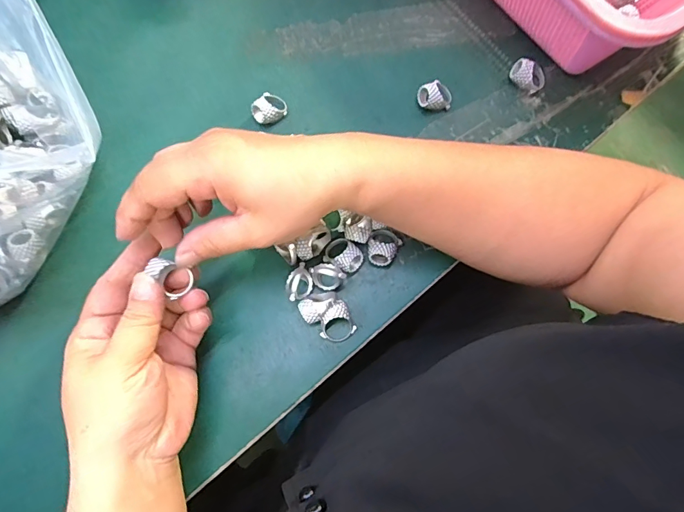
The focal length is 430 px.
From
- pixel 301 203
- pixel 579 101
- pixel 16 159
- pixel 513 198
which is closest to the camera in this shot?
pixel 301 203

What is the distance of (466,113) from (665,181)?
0.146 meters

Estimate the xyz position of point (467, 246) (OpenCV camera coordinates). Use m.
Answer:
(0.080, -0.006, 0.273)

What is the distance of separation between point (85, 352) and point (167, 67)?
9.78 inches

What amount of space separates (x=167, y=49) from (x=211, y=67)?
4.4 centimetres

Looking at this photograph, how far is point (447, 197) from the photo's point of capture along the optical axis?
25.0 cm

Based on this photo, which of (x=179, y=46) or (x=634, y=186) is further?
(x=179, y=46)

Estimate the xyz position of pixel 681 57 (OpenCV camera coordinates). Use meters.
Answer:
(0.282, -0.165, 0.354)

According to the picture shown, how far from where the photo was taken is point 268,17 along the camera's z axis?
1.215ft

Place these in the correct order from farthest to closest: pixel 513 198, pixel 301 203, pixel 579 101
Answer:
pixel 579 101
pixel 513 198
pixel 301 203

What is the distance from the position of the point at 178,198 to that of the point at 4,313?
0.641ft

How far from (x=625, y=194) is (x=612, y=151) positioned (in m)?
1.061

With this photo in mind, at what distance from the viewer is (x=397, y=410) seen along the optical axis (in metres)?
0.237

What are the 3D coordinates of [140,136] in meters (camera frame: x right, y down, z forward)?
(-0.163, -0.097, 0.344)

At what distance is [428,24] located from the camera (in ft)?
1.205

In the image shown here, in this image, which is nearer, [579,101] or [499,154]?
[499,154]

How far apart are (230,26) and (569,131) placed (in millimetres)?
296

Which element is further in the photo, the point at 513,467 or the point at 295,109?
the point at 295,109

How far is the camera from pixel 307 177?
8.87 inches

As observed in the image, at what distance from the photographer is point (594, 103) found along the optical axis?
1.135ft

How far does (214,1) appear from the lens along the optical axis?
37.4cm

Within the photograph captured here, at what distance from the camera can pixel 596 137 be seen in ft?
1.115

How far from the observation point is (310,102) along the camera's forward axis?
0.350 metres
